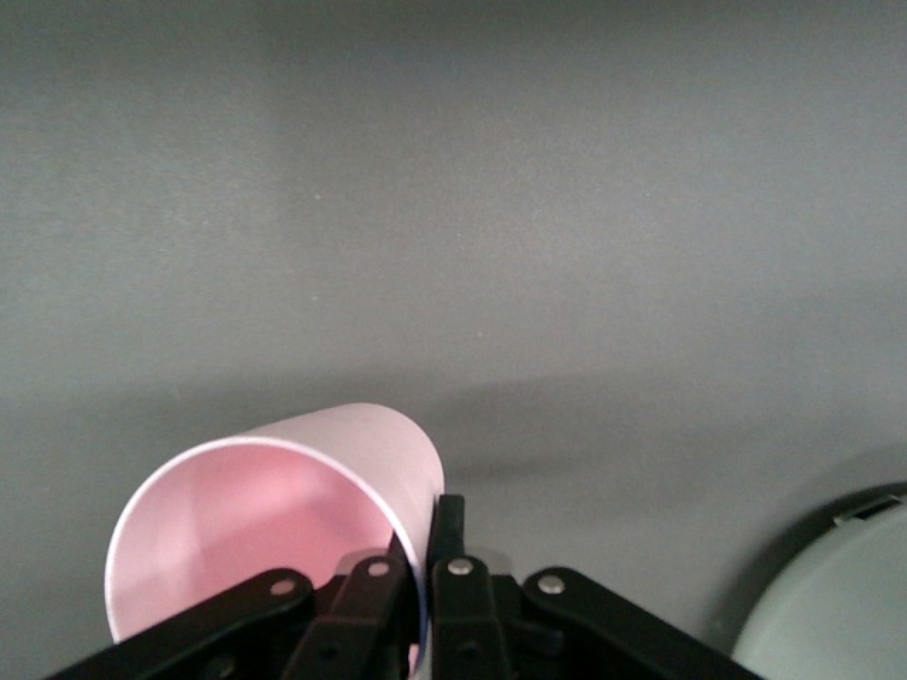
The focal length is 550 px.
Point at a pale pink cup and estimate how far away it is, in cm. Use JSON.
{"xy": [303, 492], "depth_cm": 19.5}
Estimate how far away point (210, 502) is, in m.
0.151
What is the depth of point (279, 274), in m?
0.254
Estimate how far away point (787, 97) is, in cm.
25.6
